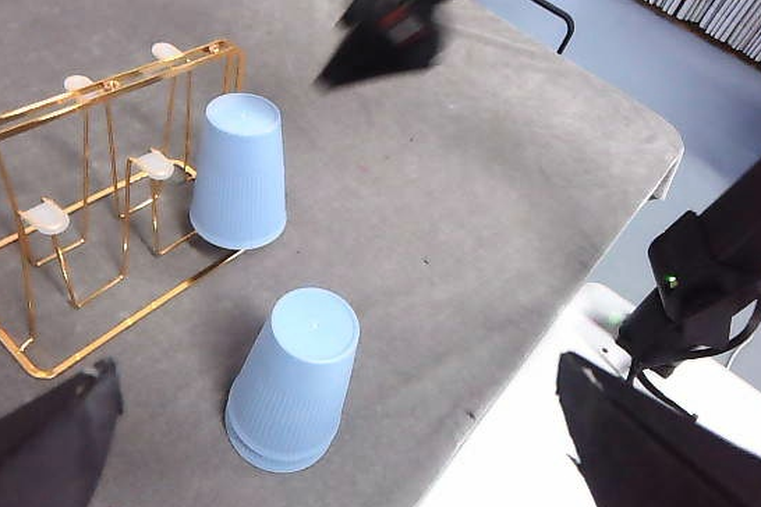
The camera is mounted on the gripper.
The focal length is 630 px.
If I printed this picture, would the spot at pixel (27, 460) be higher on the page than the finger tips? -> no
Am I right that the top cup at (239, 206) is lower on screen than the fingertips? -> no
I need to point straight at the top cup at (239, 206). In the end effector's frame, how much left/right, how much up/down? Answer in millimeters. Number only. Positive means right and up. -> (-84, -97)
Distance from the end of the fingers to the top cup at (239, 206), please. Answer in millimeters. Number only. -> 401
